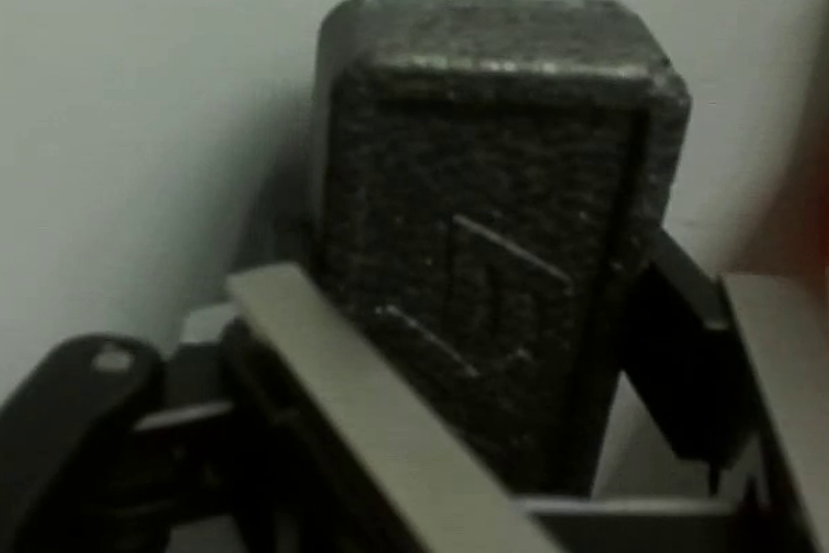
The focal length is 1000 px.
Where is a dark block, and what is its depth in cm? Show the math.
Position in the image: (499, 103)
Edges: (316, 228), (645, 249)
Size in the image = √((645 − 316)² + (249 − 228)²) = 330 px
Physical size ≈ 4.8 cm
Distance from the camera = focal length × physical size ÷ size in the image = 1000 × 4.8 ÷ 330 = 14.5 cm
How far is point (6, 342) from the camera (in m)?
0.210
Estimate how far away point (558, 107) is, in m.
0.137
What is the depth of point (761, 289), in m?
0.134
